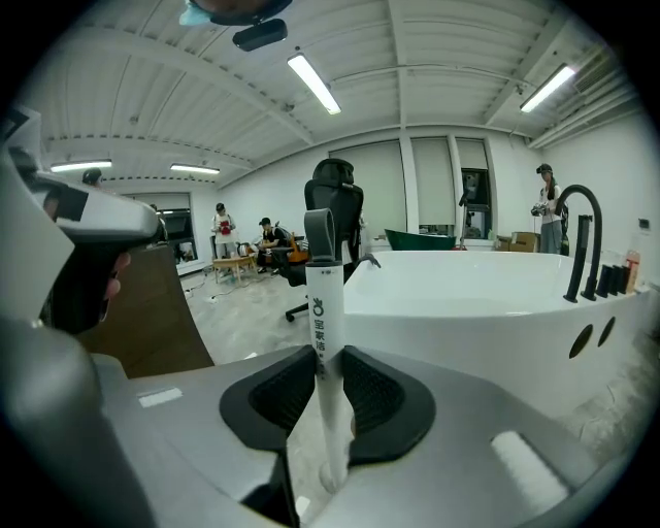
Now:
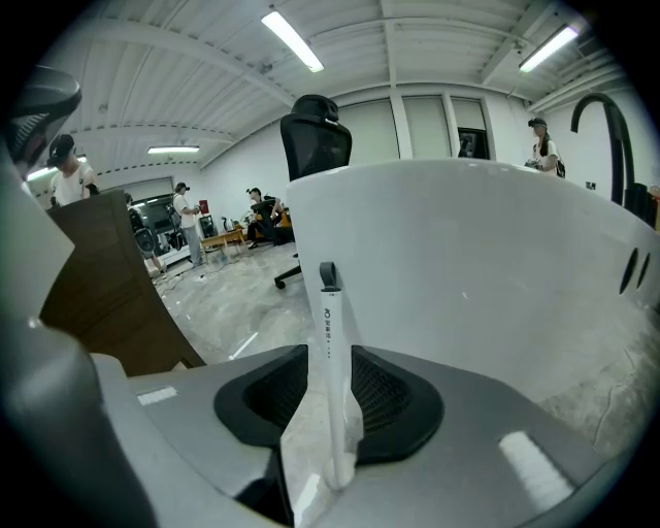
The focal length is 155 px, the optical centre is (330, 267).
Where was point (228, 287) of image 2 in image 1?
[240, 313]
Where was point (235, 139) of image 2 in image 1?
[254, 166]
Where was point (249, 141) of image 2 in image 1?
[266, 170]
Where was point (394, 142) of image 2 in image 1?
[401, 182]
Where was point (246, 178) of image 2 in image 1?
[261, 205]
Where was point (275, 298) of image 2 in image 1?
[286, 331]
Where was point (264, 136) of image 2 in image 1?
[281, 167]
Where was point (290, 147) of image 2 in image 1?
[311, 207]
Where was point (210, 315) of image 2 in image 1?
[224, 340]
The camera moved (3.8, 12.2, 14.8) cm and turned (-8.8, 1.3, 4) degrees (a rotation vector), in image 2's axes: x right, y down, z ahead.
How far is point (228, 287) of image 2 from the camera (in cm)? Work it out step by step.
In image 1: (240, 313)
Lens distortion: too large to triangulate
Depth: about 128.5 cm
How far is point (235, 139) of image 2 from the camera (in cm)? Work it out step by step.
In image 1: (254, 166)
Lens distortion: too large to triangulate
Depth: about 278.5 cm
